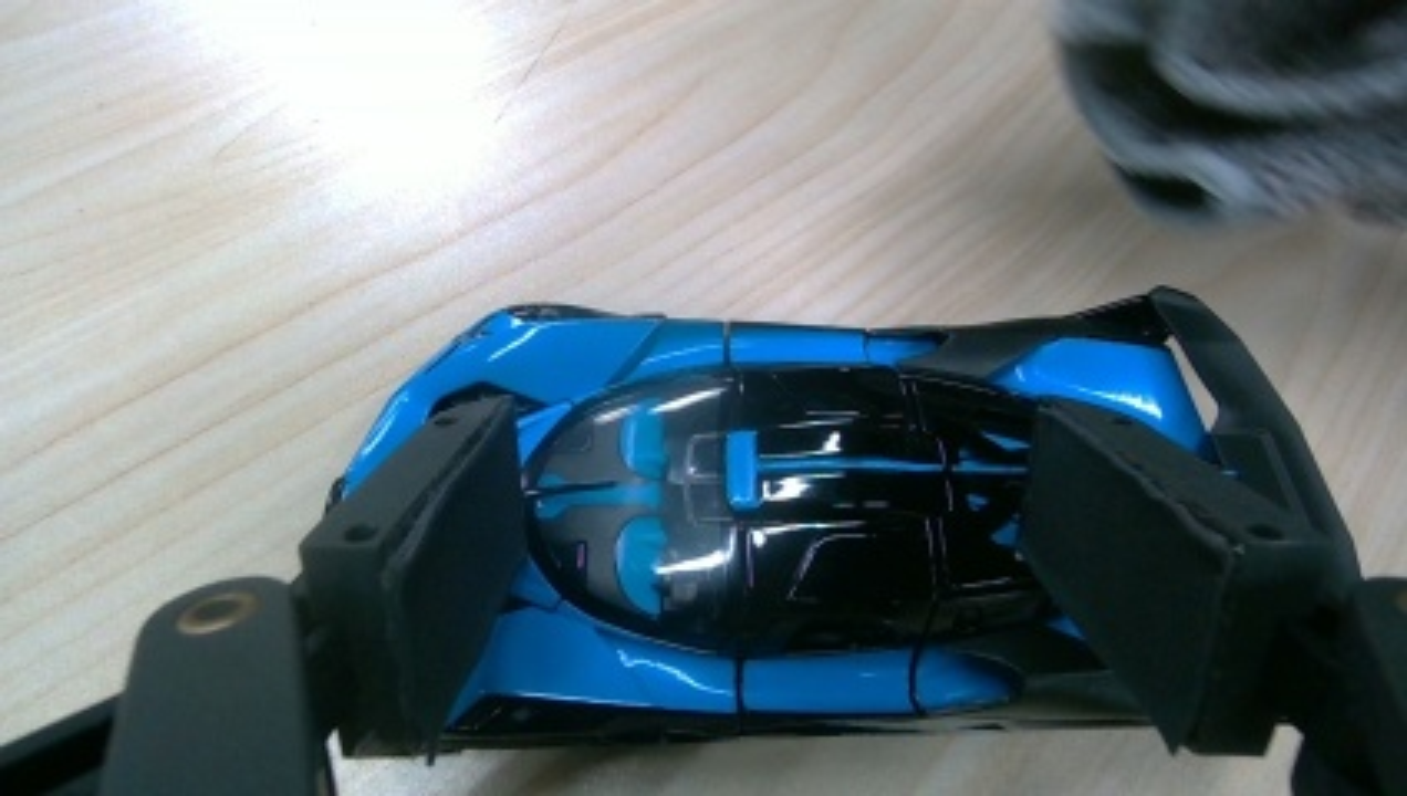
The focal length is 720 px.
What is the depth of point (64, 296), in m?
0.14
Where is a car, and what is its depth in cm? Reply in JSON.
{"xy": [774, 582], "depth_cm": 8.6}
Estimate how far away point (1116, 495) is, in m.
0.07
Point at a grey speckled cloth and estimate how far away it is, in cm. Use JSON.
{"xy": [1239, 91], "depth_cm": 12.5}
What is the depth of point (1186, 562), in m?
0.06
